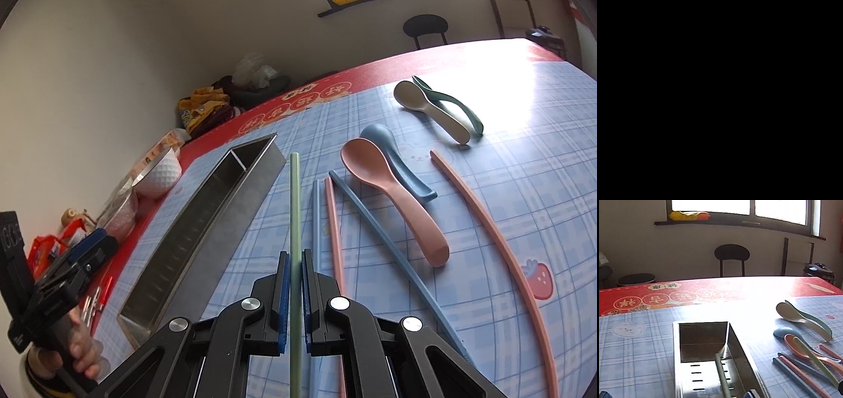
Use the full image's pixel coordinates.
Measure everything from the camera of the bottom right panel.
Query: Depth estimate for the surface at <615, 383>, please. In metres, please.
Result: 0.226 metres.
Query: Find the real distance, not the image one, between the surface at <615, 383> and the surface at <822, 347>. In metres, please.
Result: 0.358 metres.
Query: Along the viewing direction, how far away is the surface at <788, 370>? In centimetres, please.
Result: 27.8 centimetres.
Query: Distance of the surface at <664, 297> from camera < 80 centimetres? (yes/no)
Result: Yes.
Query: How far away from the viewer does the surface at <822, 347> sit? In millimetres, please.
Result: 349 millimetres.
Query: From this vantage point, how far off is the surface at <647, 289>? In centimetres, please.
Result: 57.3 centimetres.
